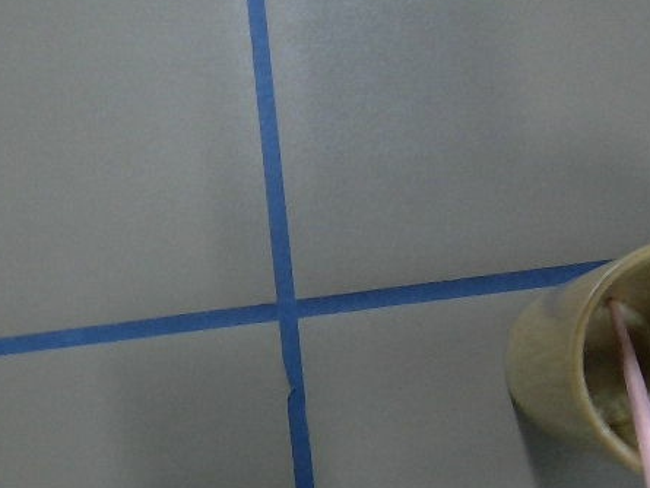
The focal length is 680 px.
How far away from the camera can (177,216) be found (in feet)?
1.233

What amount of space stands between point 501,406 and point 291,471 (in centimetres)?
11.4

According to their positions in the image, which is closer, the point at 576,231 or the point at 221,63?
the point at 576,231

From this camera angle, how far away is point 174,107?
1.267ft

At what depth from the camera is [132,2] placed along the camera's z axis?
0.399m

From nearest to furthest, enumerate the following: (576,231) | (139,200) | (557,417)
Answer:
(557,417) → (576,231) → (139,200)

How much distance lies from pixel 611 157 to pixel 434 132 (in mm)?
93

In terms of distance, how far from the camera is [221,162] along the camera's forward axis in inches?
14.91

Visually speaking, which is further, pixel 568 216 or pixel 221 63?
pixel 221 63

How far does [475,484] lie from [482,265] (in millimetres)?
113

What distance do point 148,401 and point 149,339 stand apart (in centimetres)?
3.3

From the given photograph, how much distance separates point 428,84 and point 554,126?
0.071 m

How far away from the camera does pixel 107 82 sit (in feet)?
1.287

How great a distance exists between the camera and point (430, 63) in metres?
0.377

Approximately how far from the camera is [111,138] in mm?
387

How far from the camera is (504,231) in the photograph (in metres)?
0.359

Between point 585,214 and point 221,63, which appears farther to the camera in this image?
point 221,63

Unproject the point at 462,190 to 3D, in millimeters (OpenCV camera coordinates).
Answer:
(73, -28, 364)

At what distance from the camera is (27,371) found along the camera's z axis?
0.369 m

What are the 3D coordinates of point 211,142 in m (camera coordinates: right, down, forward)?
(-0.064, -0.057, 0.381)

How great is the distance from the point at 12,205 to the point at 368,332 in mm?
216

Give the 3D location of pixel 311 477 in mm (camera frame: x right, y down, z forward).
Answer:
(-7, 122, 347)

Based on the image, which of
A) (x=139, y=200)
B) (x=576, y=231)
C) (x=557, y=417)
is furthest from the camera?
(x=139, y=200)
